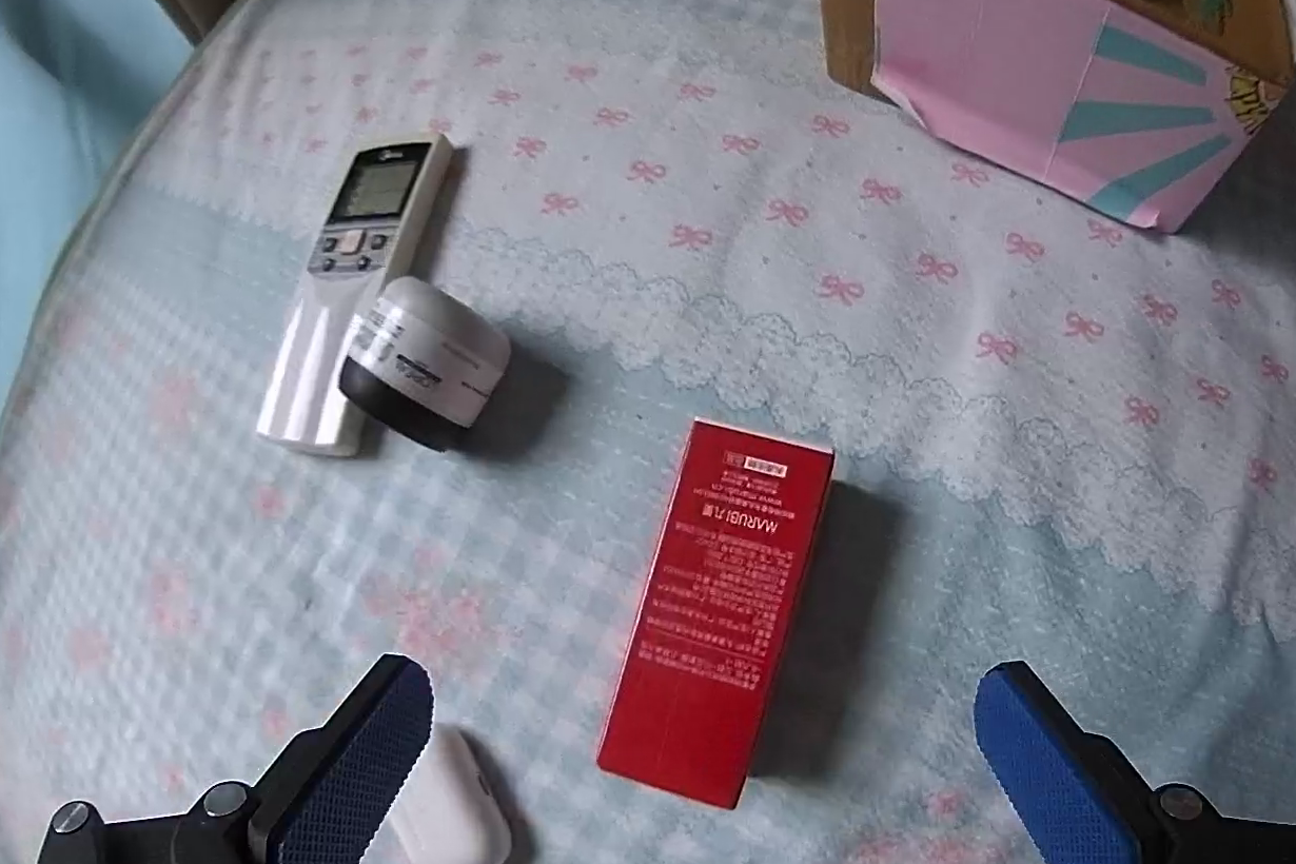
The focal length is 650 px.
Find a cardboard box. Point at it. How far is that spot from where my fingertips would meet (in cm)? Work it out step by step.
Where the fingertips would meet: at (702, 656), depth ≈ 13.1 cm
Cardboard box: at (732, 554), depth ≈ 17.7 cm
Forward = object depth − fingertip depth = 17.7 − 13.1 = 4.6 cm
Right of the fingertips ≈ 0.8 cm
Down from the fingertips ≈ -1.6 cm
Total distance = √(forward² + right² + down²) = √(4.6² + 0.8² + (-1.6)²) = 4.9 cm
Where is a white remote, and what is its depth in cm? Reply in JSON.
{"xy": [369, 236], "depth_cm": 24.4}
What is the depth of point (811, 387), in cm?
22.3
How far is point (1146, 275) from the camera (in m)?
0.206
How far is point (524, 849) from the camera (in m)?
0.204
